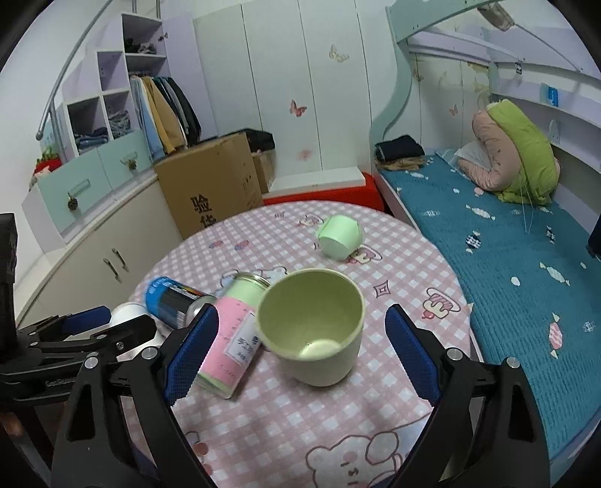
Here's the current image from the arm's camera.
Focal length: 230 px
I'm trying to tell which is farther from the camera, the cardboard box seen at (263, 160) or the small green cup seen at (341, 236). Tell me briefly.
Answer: the cardboard box
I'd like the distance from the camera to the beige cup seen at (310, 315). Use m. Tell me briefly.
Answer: Estimated at 0.211 m.
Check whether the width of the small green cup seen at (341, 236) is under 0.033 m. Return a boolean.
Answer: false
